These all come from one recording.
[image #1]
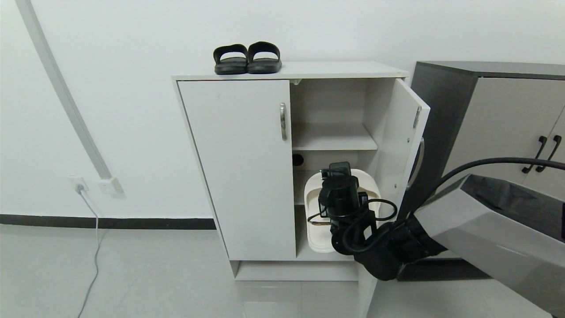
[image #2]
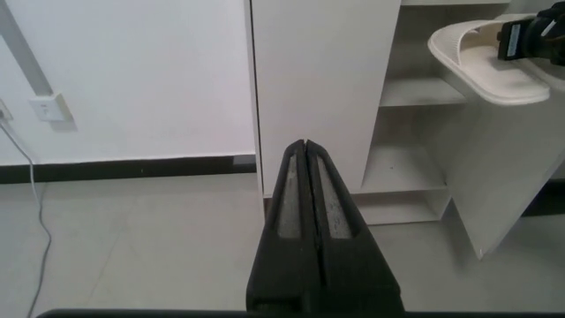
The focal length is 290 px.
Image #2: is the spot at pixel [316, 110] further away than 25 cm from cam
Yes

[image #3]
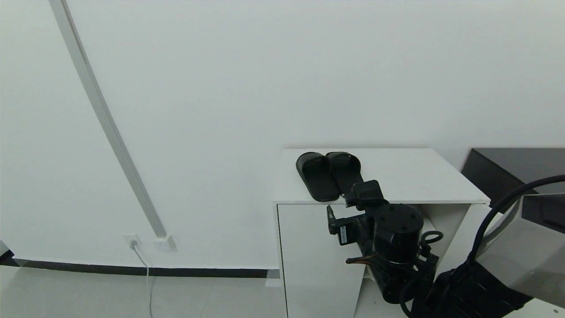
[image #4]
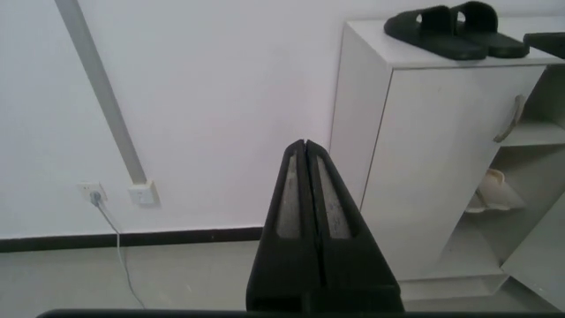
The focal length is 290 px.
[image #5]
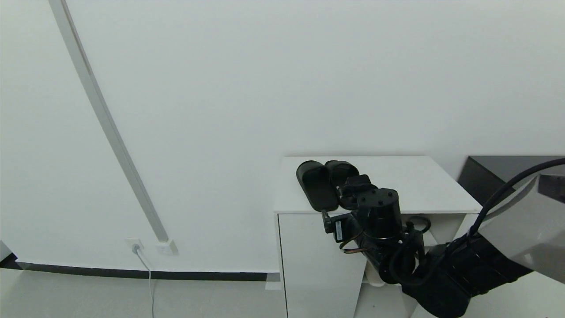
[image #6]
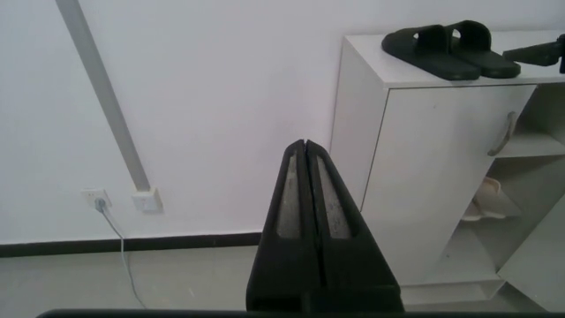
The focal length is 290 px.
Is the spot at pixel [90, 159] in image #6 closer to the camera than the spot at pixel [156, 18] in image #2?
No

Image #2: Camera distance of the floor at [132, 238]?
73.3 cm

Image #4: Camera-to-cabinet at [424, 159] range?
50.3 cm

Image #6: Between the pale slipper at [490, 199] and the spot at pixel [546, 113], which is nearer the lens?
The spot at pixel [546, 113]

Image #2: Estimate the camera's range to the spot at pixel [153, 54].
69.6 cm

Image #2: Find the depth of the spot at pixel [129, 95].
75.0 cm

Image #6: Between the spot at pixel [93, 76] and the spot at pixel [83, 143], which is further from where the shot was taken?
The spot at pixel [83, 143]

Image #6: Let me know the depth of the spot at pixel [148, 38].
59.6 cm

